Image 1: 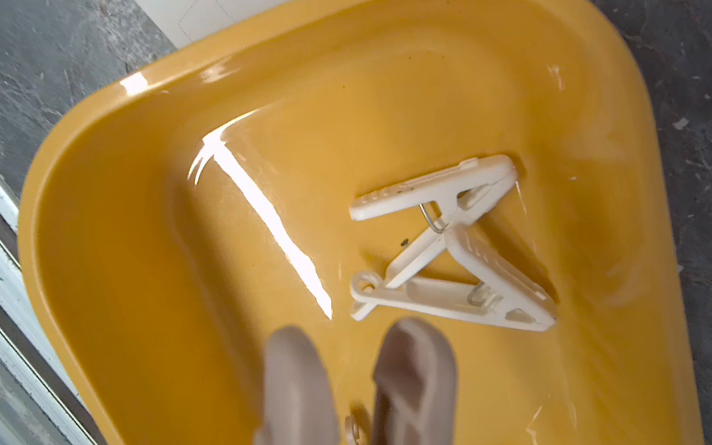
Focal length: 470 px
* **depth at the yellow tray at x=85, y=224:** 0.14 metres
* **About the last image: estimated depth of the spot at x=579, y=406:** 0.21 metres
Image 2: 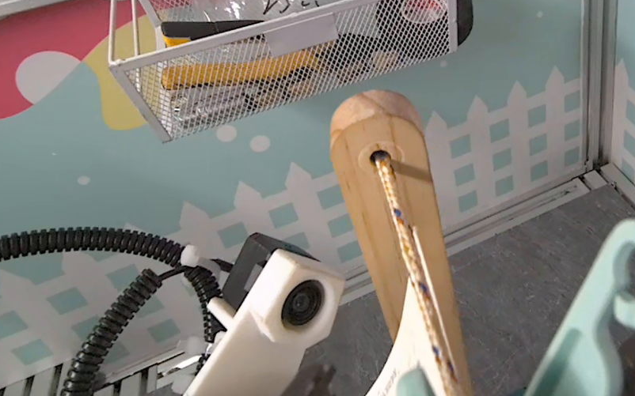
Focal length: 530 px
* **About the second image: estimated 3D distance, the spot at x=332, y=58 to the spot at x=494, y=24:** 0.27 metres
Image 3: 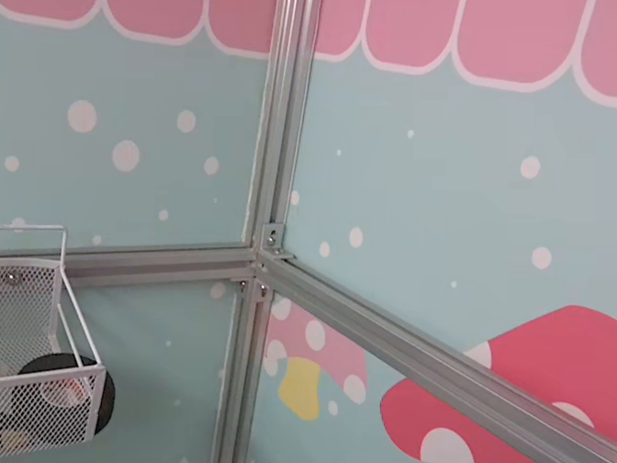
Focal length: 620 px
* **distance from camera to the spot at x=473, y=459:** 0.53 metres
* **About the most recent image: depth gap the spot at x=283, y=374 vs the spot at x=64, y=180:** 0.16 metres
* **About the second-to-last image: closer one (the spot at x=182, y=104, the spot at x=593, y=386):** the spot at x=593, y=386
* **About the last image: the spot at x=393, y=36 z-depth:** 0.60 metres
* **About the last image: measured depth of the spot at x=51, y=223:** 0.56 metres
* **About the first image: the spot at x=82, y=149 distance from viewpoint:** 0.12 metres
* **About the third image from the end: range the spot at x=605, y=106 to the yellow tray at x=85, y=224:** 0.14 metres
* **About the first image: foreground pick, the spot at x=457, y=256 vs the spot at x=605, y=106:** the spot at x=605, y=106
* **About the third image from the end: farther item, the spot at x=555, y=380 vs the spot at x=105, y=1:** the spot at x=555, y=380
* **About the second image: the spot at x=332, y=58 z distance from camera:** 0.43 metres
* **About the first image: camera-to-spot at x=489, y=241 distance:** 0.18 metres
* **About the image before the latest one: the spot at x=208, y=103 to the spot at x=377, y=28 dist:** 0.14 metres
